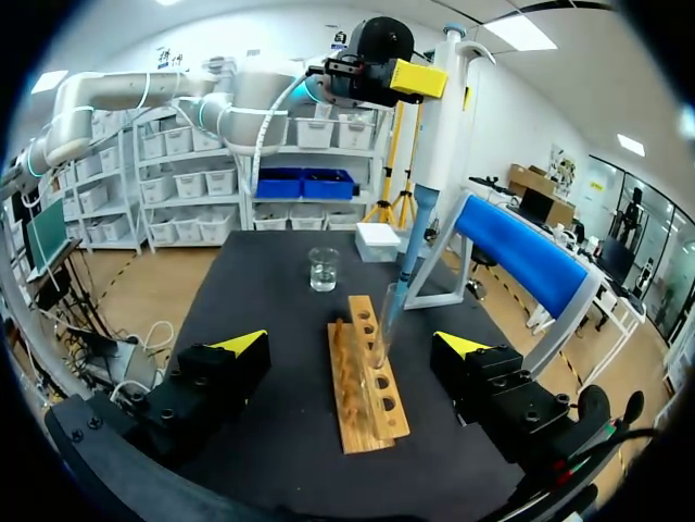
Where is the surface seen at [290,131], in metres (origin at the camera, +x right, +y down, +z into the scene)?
(-0.514, -1.025, 1.660)

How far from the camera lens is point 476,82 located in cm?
192.6

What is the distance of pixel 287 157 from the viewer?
83.87 inches

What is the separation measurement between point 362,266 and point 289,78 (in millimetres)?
483

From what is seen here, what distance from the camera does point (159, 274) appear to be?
1525 millimetres

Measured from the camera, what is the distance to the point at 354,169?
232.0 cm

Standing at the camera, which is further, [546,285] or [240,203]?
[240,203]

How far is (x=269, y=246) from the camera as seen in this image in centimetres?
67.0

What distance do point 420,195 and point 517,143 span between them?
3.625 metres

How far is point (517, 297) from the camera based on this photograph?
1830mm

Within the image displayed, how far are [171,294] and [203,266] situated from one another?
1.402 feet

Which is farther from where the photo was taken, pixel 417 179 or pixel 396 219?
pixel 396 219

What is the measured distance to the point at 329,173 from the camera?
219.3 centimetres

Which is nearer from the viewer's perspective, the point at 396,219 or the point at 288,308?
the point at 288,308

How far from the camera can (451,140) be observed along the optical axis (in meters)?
0.138

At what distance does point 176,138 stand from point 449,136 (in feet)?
7.048

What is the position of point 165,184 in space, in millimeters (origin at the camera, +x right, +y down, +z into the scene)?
(-1753, -659, 1545)

